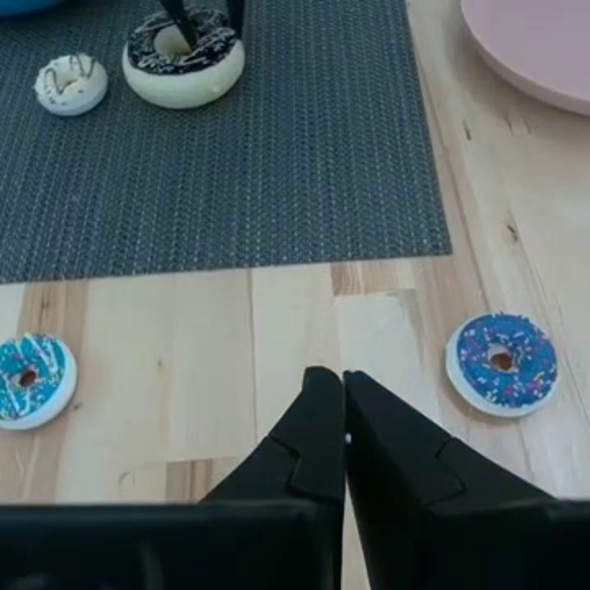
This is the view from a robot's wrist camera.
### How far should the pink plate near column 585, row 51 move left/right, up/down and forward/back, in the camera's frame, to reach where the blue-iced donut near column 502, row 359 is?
left: 9.4 centimeters, then down: 18.9 centimeters, then back: 9.8 centimeters

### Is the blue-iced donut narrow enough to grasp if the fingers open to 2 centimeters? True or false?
false

